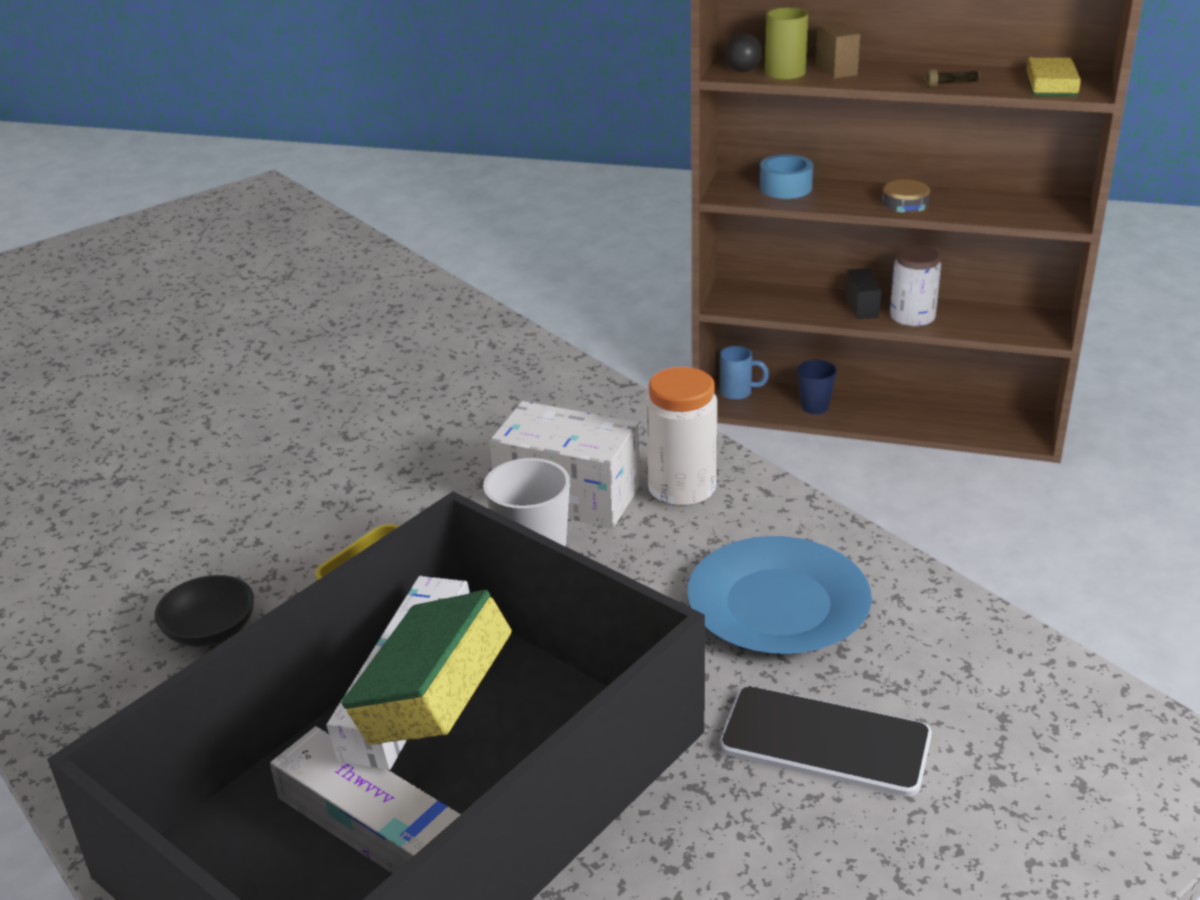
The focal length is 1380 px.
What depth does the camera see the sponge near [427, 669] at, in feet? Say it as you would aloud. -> three feet
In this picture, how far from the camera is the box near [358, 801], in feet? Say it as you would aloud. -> three feet
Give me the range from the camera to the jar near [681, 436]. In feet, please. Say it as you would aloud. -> four feet
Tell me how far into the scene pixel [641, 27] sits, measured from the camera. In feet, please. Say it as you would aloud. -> twelve feet
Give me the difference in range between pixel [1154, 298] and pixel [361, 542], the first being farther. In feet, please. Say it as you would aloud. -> seven feet
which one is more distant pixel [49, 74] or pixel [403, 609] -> pixel [49, 74]
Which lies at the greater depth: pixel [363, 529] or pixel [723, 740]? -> pixel [363, 529]
